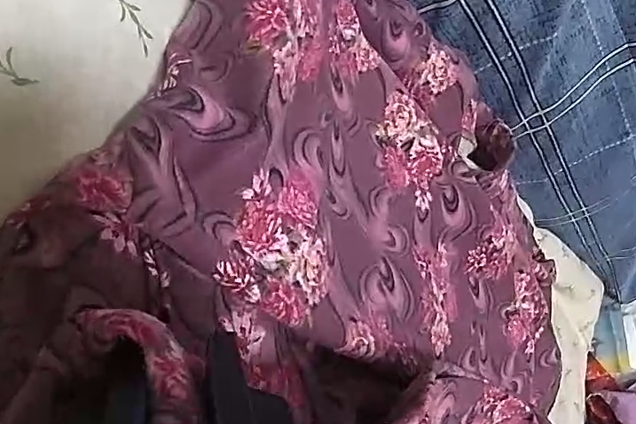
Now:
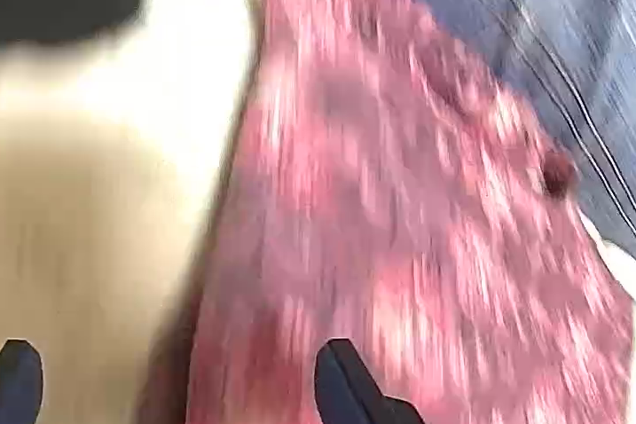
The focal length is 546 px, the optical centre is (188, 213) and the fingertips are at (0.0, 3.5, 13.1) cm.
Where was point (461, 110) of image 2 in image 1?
[390, 59]
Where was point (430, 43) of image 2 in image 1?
out of view
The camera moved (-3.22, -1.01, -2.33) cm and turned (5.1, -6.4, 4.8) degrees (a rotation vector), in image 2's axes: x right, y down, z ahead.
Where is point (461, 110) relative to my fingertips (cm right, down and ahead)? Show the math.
Match in image 1: (390, 59)
Lens distortion: too large to triangulate
Depth by eye ~ 30.2 cm
Right of the camera ~ 16.9 cm
Down from the camera ~ -6.3 cm
Offset = (right, down, depth) - fingertips = (16.9, -6.3, 30.2) - (0.0, 3.5, 13.1) = (16.9, -9.8, 17.1) cm
Between the fingers? no
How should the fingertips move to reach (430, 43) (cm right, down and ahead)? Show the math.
Match in image 1: out of view, so can't triangulate
Depth by eye ~ 29.3 cm
Right of the camera ~ 14.5 cm
Down from the camera ~ -10.2 cm
Offset = (right, down, depth) - fingertips = (14.5, -10.2, 29.3) - (0.0, 3.5, 13.1) = (14.5, -13.7, 16.2) cm
Between the fingers? no
